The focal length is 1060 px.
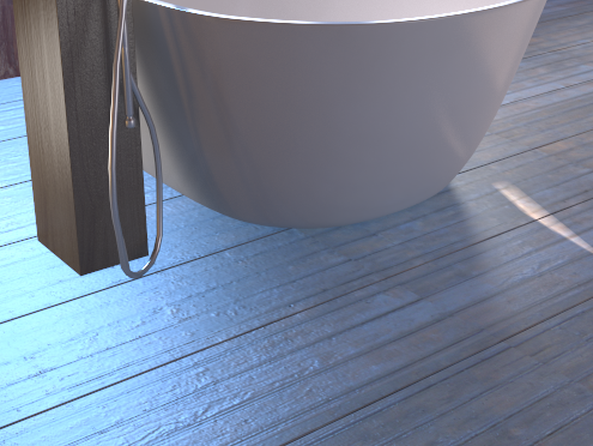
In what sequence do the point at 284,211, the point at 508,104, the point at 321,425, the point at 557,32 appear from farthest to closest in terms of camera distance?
the point at 557,32
the point at 508,104
the point at 284,211
the point at 321,425

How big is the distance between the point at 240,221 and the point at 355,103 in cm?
61

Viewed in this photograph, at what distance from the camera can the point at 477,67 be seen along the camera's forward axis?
104 inches

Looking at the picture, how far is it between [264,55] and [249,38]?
2.0 inches

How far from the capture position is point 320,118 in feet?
8.40

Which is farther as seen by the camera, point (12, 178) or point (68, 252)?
point (12, 178)

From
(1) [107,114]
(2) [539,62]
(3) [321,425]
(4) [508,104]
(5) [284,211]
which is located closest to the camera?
(3) [321,425]

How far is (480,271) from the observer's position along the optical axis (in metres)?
2.69

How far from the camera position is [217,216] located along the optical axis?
303 centimetres

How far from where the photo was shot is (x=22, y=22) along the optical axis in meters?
2.62

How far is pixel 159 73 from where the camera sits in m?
2.74

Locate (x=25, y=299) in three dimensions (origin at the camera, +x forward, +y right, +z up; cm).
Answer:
(260, -64, -18)

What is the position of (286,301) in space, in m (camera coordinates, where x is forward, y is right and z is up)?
(2.57, -0.02, -0.19)

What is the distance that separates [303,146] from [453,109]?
1.33 feet

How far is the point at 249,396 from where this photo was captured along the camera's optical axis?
86.9 inches

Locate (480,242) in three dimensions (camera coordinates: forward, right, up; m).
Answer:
(2.84, 0.50, -0.05)

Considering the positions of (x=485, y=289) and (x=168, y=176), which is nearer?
(x=485, y=289)

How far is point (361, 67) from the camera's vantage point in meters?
2.46

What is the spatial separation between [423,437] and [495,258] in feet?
2.65

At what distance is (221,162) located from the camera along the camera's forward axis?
2766 mm

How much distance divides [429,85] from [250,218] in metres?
0.64

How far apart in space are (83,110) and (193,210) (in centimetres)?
60
